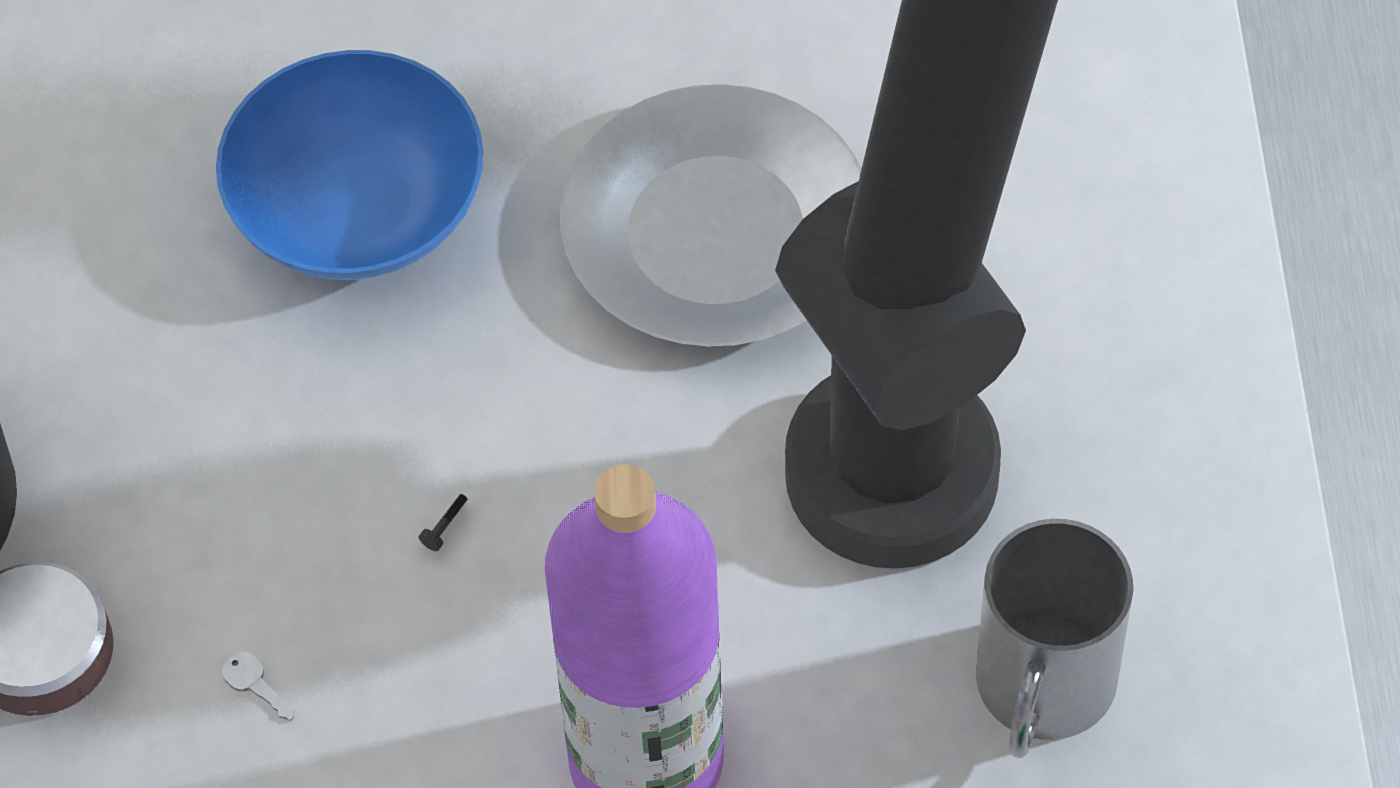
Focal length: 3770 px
<question>Estimate how far the spot at pixel (782, 401) lies from the plate at (699, 210) in the physical scene.</question>
<answer>Around 0.5 ft.</answer>
<question>From where the camera sits, does the bottle at (637, 638) lie nearer than the plate at (699, 210)?</question>
<answer>Yes.</answer>
<question>The mug at (1058, 607) further away than the spot at pixel (1311, 167)?</question>
<answer>No.</answer>
<question>Compute the depth of the bolt at (434, 535) in camera coordinates.</question>
<answer>Around 7.2 ft.</answer>
<question>Report the depth value at the spot at pixel (782, 401).</question>
<answer>Around 7.3 ft.</answer>
<question>Give me the range from the camera to the spot at pixel (637, 252).</question>
<answer>Around 7.5 ft.</answer>
